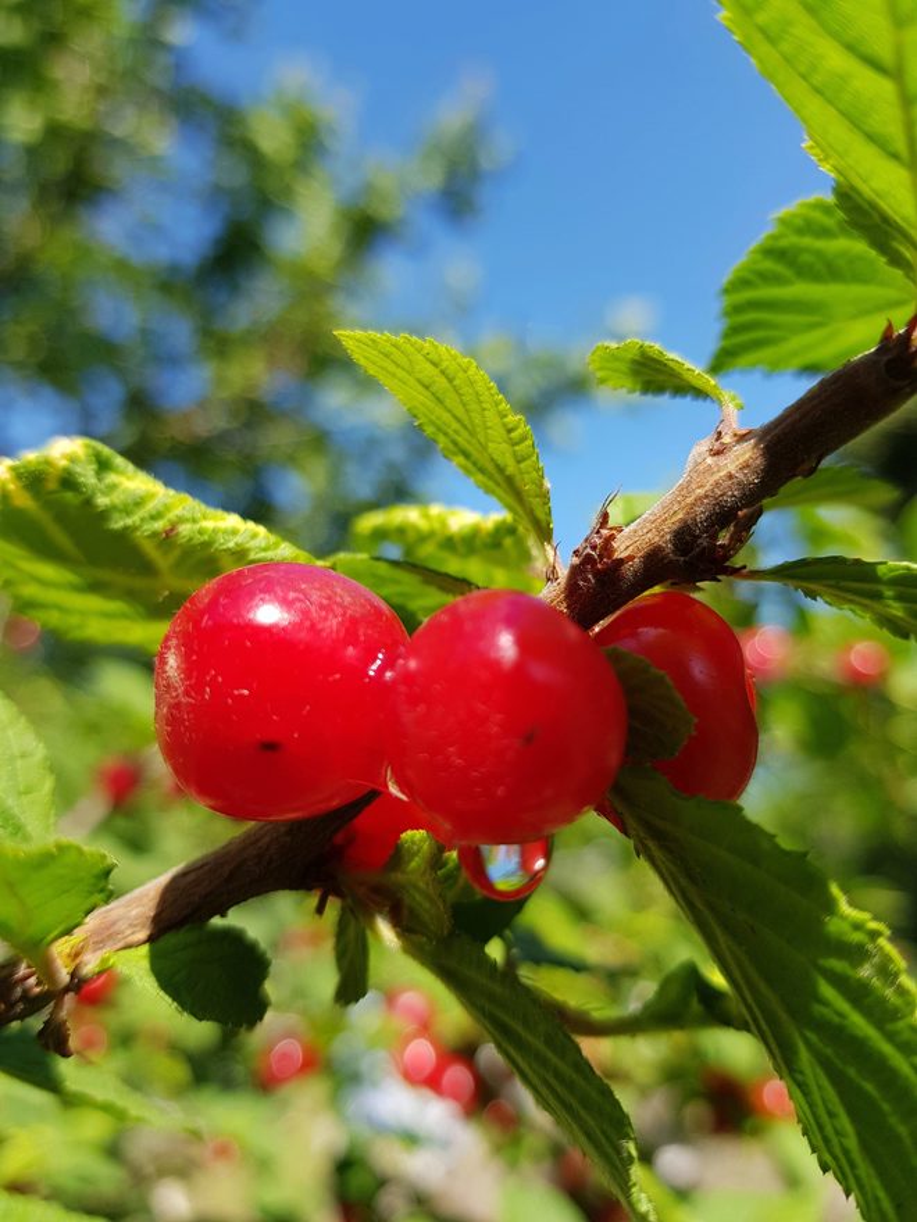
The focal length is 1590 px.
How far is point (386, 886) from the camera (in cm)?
8.7
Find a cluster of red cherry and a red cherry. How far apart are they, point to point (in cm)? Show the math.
Cluster of red cherry: at (431, 713), depth ~ 7.2 cm
Red cherry: at (275, 692), depth ~ 7.6 cm
Offset in the image plane ~ 0.8 cm
Depth offset = 7.6 - 7.2 = 0.4 cm
Distance = sqrt(offset in the image plane**2 + depth offset**2) = sqrt(0.8**2 + 0.4**2) = 0.9 cm
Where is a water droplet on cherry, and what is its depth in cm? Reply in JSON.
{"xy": [506, 867], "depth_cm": 8.4}
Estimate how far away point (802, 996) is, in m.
0.075
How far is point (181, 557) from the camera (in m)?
0.090
